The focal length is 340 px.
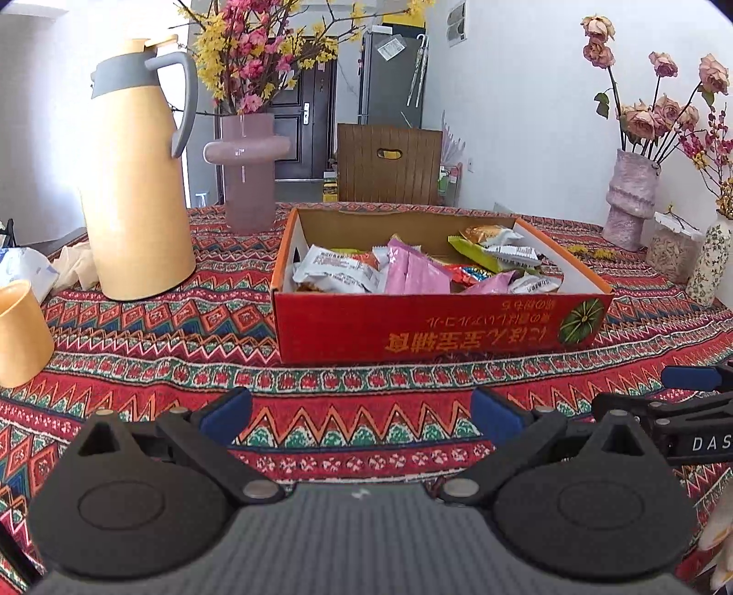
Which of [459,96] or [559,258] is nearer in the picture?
[559,258]

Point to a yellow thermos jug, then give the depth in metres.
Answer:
(138, 183), 0.292 metres

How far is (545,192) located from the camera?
3.896 ft

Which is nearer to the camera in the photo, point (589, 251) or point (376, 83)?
point (589, 251)

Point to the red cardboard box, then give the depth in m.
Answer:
(440, 321), 0.263 m

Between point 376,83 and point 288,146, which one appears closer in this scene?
point 288,146

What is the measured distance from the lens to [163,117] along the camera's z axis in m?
0.289

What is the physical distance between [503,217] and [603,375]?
276 mm

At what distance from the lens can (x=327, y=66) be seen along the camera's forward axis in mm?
3778

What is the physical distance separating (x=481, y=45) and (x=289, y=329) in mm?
2100

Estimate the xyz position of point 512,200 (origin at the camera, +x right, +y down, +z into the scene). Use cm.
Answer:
(70.7, -49.5, 145.2)

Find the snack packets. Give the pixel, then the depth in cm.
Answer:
(403, 270), 29.7 cm

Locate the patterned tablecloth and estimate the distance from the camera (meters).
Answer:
[183,348], 0.278 meters

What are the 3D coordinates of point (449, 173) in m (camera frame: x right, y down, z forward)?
(0.561, -0.853, 2.049)

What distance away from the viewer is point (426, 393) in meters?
0.256

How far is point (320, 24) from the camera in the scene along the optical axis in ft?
1.428

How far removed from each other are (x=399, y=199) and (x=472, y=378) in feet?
3.518

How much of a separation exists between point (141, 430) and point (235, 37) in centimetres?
45.9

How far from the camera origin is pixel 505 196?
1.515 meters

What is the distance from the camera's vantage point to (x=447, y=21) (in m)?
1.826

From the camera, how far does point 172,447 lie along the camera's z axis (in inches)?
2.87
